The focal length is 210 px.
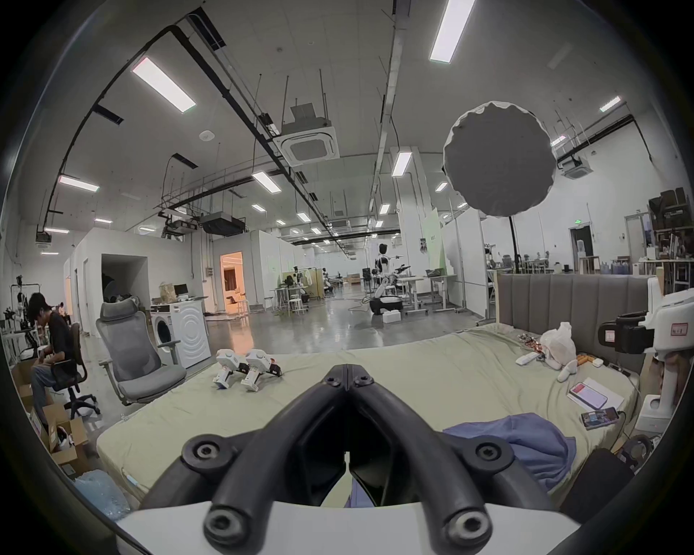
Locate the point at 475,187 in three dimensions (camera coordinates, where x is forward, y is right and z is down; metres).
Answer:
(1.164, 0.895, -0.635)

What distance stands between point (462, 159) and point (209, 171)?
7.571m

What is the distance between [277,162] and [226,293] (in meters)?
5.308

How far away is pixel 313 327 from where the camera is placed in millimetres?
4072

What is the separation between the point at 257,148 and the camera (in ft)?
16.170

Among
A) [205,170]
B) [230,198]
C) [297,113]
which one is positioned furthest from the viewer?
[230,198]

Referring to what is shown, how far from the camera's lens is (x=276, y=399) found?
72.0 centimetres

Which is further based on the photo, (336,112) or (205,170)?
(205,170)

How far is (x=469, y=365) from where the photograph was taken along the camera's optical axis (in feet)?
2.561

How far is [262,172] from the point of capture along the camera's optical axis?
12.695ft

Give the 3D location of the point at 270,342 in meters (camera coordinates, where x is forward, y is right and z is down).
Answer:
(3.236, -1.308, 1.107)

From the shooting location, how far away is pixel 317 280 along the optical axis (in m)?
7.607

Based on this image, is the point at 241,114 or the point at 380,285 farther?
the point at 380,285

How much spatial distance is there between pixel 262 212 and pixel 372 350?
8.051 metres

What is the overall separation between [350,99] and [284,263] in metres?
6.070

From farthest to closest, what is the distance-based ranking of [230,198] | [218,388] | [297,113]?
[230,198]
[297,113]
[218,388]

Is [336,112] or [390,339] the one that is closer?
[390,339]

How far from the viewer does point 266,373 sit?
982 millimetres

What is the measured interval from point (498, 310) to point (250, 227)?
8419 mm

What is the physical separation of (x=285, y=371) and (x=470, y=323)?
281.5cm

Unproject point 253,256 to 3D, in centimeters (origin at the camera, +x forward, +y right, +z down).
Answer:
(693.5, -343.3, -80.1)

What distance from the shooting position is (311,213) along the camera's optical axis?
7.950 metres

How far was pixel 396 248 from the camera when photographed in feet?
25.367
